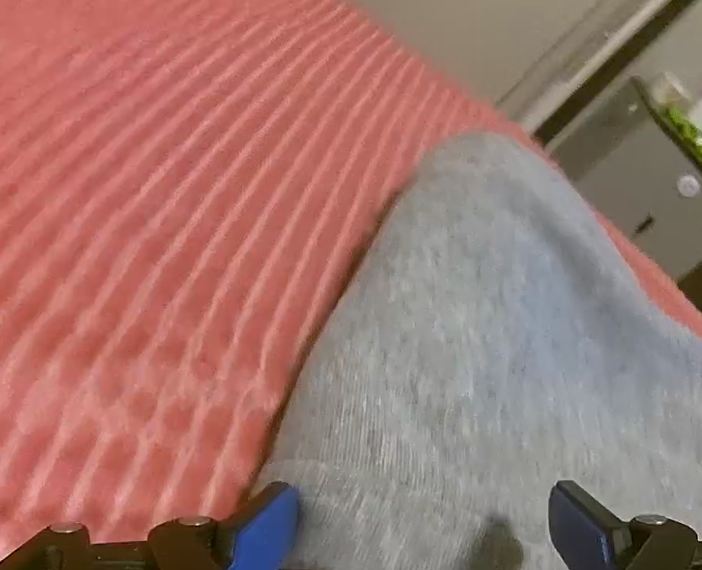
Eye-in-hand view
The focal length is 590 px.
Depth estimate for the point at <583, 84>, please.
Approximately 136.4 centimeters
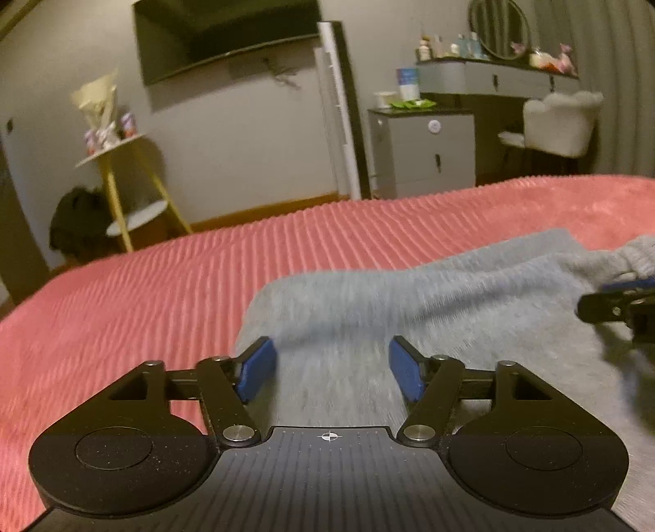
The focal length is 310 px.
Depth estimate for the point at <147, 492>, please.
Approximately 3.8 centimeters
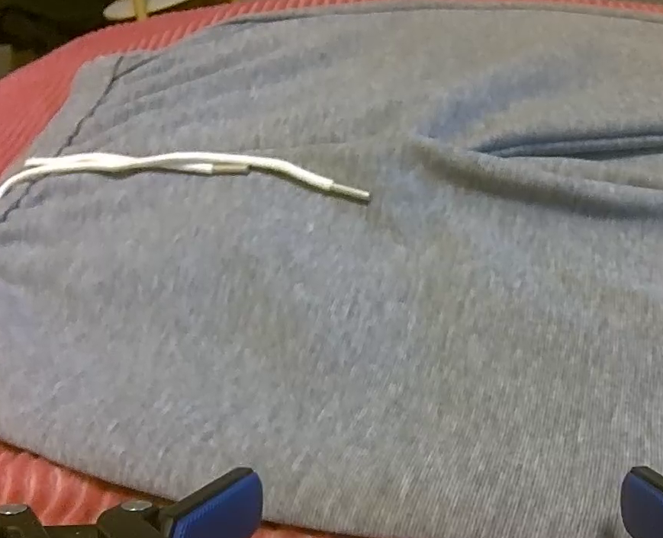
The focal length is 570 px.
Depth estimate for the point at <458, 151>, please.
Approximately 29.6 centimeters
